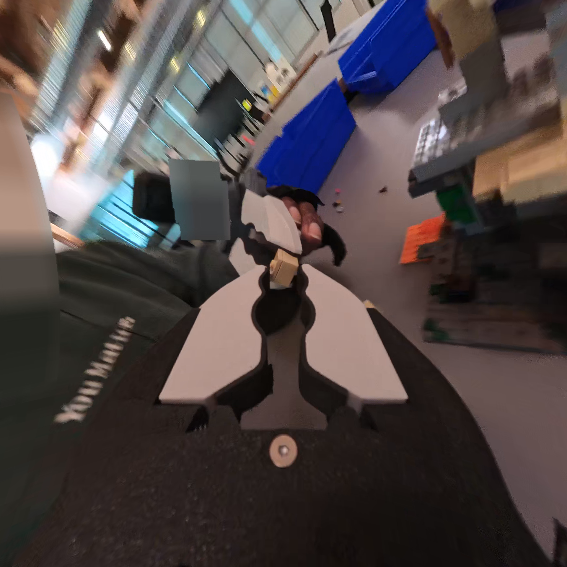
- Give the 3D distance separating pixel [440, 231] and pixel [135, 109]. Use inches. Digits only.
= 266.0
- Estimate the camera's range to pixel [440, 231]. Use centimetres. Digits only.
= 22.7
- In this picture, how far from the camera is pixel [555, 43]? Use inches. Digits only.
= 3.4
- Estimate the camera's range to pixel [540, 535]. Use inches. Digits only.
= 4.2
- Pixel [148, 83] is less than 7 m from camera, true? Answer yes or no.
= Yes
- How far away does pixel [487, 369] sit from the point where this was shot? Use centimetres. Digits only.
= 15.1
